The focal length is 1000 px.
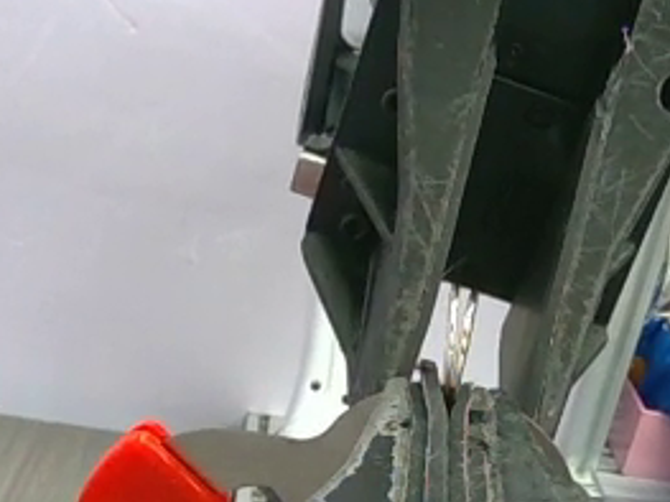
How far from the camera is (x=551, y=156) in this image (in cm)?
20.9

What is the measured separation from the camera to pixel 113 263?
808mm

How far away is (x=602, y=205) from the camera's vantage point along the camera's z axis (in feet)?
0.57

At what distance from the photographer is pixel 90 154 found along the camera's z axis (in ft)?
2.57

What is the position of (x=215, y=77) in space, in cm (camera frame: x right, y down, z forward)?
(-8.6, -12.8, 76.8)

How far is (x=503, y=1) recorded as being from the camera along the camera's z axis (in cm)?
20.2

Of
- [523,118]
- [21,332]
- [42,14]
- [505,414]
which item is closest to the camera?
[505,414]

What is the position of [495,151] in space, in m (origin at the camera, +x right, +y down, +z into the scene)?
(0.034, -0.021, 0.212)

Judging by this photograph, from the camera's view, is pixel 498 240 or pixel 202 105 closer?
pixel 498 240

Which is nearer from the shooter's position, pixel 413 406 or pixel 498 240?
pixel 413 406

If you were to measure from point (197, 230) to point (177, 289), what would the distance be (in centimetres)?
5.1

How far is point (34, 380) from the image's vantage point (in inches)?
32.79

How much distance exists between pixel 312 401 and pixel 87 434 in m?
0.32

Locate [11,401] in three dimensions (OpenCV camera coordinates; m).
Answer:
(-0.256, 0.121, 0.837)

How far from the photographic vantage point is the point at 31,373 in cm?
83.1

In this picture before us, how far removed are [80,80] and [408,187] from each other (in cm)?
63.6

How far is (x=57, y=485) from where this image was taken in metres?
0.73

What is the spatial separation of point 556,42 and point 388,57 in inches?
1.35

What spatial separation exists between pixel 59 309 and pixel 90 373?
58 millimetres

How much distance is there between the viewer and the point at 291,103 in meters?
0.78

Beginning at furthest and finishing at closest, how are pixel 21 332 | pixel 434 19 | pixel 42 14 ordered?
pixel 21 332 > pixel 42 14 > pixel 434 19

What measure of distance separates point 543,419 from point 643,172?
0.170 ft
